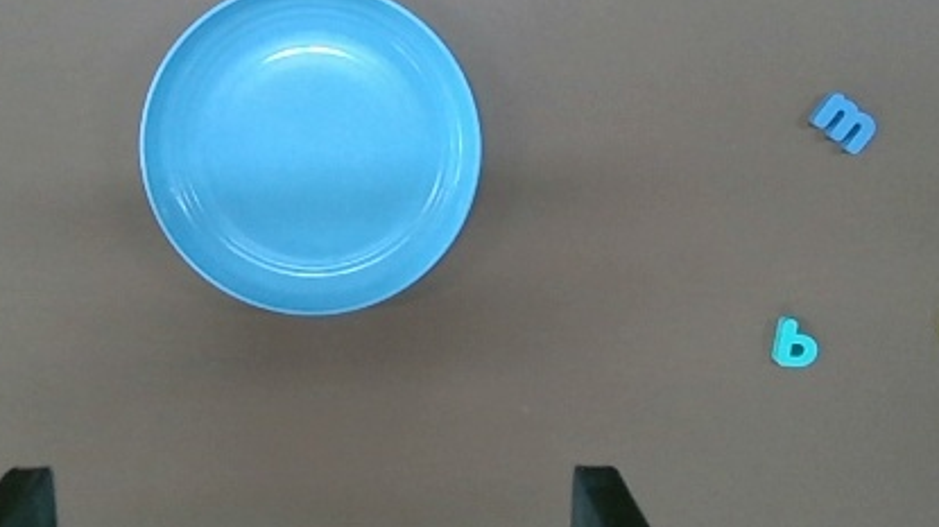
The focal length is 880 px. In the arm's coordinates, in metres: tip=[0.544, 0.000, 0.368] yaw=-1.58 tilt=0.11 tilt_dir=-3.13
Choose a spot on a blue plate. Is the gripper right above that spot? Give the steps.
Blue plate: pixel (311, 123)
Where the gripper would land: (352, 136)
Gap right in the picture ≈ -0.025 m
Gap up in the picture ≈ 0.008 m
Picture right, in the arm's axes = (cos(yaw), sin(yaw)) = (cos(-1.58), sin(-1.58)) = (-0.009, -1.000)
Picture up, in the arm's axes = (-sin(yaw), cos(yaw)) = (1.000, -0.009)
Move = gap right × picture right + gap up × picture up = -0.025 × (-0.009, -1.000) + 0.008 × (1.000, -0.009) = (0.008, 0.025) m
New position = tip + move = (0.544, 0.000) + (0.008, 0.025) = (0.552, 0.025) m
Length of the move = √(0.008² + 0.025²) = 0.026 m
Lined up (within 0.02 m)? 0.026 ≥ 0.02, so no
